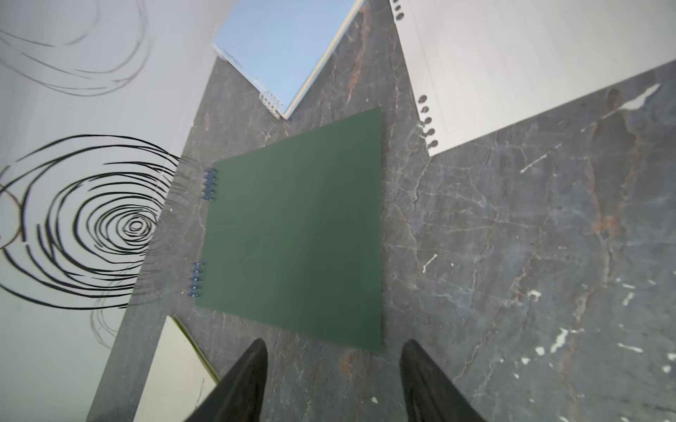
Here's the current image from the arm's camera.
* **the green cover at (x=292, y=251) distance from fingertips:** 15 cm.
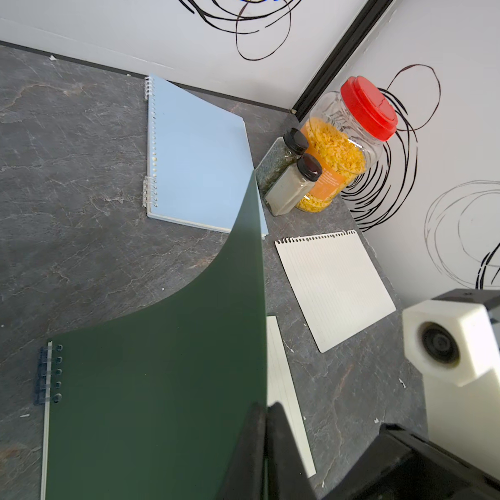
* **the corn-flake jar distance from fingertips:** 43 cm.
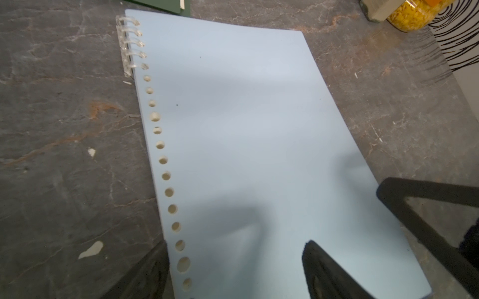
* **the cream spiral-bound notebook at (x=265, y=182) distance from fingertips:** 5 cm.
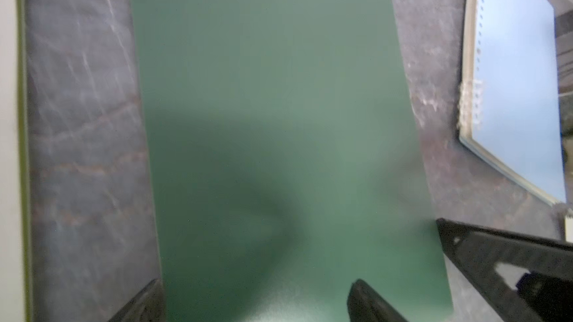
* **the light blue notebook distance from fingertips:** 32 cm.
